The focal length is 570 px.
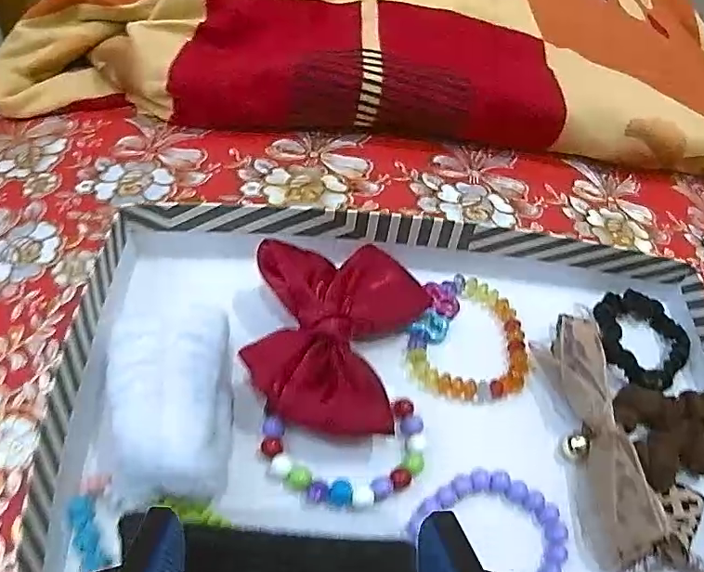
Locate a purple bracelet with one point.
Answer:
(501, 514)

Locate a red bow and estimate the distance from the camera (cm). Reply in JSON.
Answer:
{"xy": [325, 358], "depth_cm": 24.1}

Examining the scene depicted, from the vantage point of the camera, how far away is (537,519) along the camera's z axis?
0.743 ft

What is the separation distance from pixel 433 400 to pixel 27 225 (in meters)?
0.259

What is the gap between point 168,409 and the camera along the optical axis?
19.6cm

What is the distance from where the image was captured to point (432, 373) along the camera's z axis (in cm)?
26.4

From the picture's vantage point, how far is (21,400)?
0.236 m

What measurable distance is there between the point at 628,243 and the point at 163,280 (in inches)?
11.83

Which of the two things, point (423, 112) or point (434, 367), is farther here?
point (423, 112)

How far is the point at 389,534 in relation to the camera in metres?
0.216

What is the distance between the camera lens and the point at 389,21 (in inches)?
15.66

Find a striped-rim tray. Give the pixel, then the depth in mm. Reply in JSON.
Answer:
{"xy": [398, 230], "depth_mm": 294}

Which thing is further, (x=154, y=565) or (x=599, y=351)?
(x=599, y=351)

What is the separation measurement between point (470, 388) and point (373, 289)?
0.065 metres

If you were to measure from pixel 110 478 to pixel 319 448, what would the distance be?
90 millimetres

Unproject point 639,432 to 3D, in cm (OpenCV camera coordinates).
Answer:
(14.5, 6.6, 25.4)

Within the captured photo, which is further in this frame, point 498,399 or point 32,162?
point 32,162

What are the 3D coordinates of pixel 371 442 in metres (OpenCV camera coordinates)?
(0.009, 0.067, 0.242)

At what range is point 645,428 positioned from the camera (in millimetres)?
254

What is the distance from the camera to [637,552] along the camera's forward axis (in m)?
0.205
